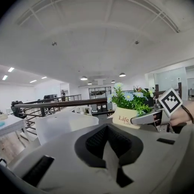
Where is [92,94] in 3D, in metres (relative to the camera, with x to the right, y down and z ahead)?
(-0.525, -0.325, 7.559)

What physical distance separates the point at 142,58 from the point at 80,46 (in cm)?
378.0

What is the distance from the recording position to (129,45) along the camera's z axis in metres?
2.114

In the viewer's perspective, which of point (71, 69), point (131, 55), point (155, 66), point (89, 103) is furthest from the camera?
point (71, 69)

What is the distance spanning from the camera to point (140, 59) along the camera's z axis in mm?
2717

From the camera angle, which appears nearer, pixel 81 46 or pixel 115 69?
pixel 81 46

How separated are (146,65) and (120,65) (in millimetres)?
2048

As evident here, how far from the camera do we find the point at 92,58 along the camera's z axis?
10.887 feet

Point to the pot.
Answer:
(123, 118)

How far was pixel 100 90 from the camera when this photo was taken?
748.9 cm

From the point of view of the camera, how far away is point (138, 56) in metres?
2.774

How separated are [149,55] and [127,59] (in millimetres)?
1546

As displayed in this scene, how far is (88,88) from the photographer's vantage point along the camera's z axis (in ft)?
24.456

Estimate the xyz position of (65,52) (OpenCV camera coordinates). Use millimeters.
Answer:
(-1716, -2255, 2375)

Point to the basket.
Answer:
(65, 127)

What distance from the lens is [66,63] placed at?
3209 millimetres

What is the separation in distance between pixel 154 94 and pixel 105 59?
12.263ft

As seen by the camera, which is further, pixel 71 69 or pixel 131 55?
pixel 71 69

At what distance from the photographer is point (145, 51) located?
2.068 meters
